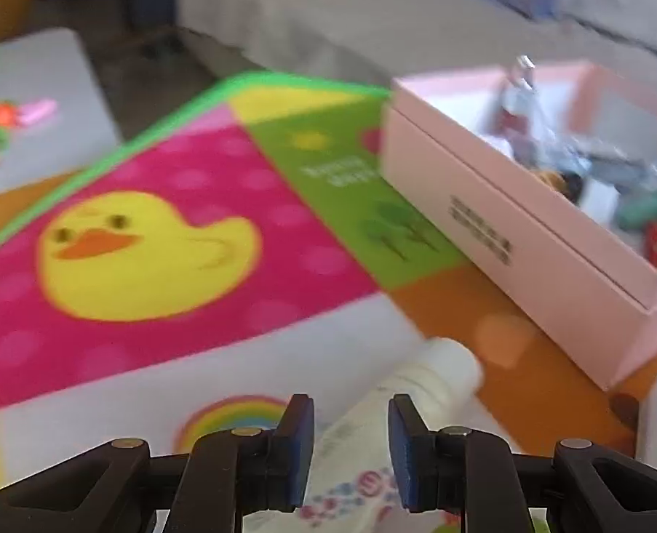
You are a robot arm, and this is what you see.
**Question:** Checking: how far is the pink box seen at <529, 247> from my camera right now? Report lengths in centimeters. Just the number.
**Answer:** 24.5

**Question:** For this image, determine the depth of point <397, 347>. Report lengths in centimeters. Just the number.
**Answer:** 24.5

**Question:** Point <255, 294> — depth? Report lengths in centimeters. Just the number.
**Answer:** 26.9

